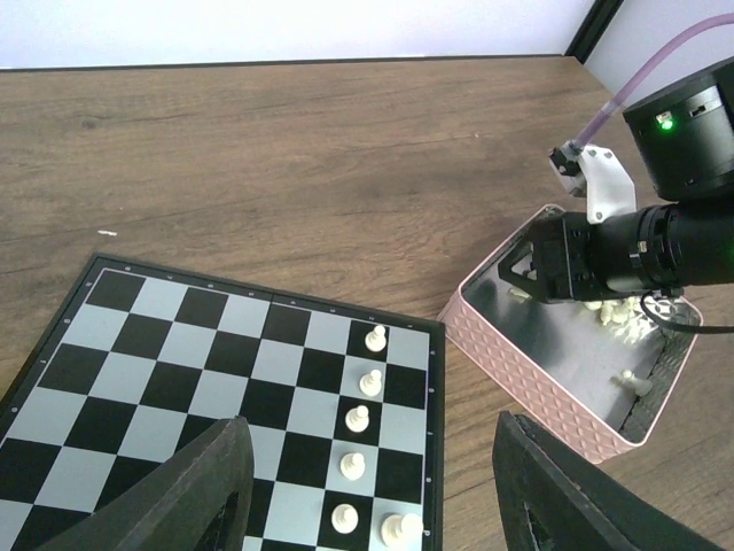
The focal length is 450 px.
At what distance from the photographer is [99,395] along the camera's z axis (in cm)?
28.5

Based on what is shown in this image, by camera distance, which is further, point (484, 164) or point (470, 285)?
point (484, 164)

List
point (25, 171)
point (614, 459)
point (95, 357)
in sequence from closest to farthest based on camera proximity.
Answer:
point (95, 357), point (614, 459), point (25, 171)

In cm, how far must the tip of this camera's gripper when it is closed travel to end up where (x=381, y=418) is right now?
22.8

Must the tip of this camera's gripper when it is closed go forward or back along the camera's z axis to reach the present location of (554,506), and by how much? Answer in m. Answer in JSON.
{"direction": "back", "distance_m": 0.029}

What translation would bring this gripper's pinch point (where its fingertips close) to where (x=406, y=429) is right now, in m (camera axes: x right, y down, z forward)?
(0.024, 0.070, 0.219)

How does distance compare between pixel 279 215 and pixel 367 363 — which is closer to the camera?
pixel 367 363

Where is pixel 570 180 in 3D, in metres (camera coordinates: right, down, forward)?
(0.157, -0.078, 0.352)

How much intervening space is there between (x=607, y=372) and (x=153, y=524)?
1.362ft

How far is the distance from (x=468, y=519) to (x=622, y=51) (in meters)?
0.775

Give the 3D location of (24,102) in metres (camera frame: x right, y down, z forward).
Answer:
(-0.344, -0.175, 0.441)

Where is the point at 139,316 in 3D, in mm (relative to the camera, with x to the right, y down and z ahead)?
(-167, 26, 321)

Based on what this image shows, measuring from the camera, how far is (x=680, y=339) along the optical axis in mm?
399

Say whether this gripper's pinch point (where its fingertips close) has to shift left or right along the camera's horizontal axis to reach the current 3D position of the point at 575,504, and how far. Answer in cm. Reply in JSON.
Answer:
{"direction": "right", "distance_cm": 2.6}

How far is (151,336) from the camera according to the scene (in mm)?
314

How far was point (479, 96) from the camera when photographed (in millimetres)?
619

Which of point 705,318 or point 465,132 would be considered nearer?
point 705,318

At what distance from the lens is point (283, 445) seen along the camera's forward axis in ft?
0.954

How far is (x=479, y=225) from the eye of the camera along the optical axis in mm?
472

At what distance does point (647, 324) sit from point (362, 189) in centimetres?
30.5

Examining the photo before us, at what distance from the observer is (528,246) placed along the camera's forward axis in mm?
371

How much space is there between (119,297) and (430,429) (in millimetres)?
244

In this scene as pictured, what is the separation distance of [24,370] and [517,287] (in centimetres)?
39.2

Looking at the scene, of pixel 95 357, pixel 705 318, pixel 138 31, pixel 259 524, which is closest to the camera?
pixel 259 524

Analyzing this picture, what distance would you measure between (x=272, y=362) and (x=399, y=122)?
13.90 inches

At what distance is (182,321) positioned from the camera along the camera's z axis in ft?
1.069

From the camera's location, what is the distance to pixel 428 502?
290 millimetres
